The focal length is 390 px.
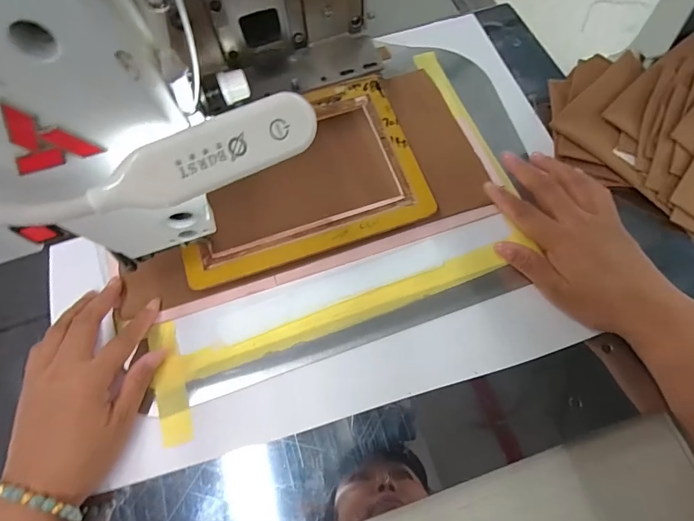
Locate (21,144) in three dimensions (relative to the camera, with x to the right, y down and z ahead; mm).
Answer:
(-135, -48, 161)

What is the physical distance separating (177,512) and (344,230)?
0.253 meters

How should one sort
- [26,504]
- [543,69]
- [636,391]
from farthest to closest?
[543,69]
[636,391]
[26,504]

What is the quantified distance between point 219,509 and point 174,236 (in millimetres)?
203

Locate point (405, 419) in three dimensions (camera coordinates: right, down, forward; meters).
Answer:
(0.046, 0.126, 0.306)

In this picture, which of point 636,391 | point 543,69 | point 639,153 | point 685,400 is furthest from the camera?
point 543,69

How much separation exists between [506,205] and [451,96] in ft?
0.509

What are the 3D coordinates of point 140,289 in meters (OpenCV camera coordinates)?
(-0.189, 0.027, 0.356)

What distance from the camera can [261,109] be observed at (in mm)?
181

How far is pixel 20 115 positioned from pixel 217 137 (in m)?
0.074

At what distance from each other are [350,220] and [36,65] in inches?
9.64

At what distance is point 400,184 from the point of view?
367 mm

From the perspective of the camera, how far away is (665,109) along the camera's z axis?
371 millimetres

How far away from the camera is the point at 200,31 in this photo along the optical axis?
360 mm

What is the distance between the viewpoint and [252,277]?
0.347 metres

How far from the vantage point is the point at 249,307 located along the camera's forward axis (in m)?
0.343

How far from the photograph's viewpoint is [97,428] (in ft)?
0.912

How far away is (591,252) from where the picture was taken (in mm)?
306

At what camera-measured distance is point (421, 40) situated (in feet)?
1.503

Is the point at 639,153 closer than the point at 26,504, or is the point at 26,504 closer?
the point at 26,504

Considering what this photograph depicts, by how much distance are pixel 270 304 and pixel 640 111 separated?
1.302ft

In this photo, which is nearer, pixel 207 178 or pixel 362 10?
pixel 207 178

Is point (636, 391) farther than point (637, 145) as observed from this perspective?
No
